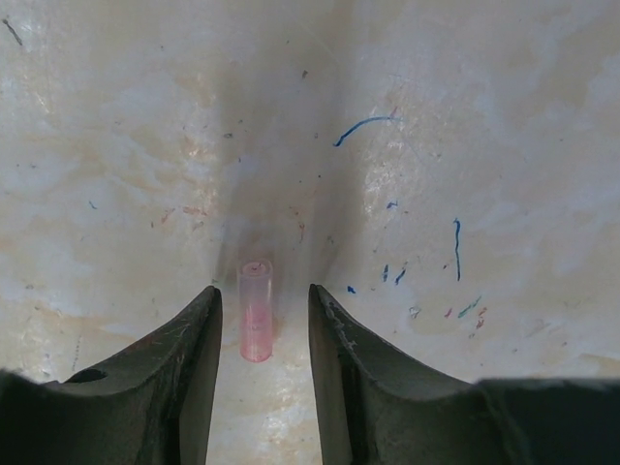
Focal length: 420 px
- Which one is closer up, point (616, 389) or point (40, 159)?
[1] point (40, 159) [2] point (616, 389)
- 2
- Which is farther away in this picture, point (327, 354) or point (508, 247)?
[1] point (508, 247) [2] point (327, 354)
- 1
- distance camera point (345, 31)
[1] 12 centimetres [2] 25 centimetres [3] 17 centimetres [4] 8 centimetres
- 1
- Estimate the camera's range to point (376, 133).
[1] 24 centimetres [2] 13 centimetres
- 2
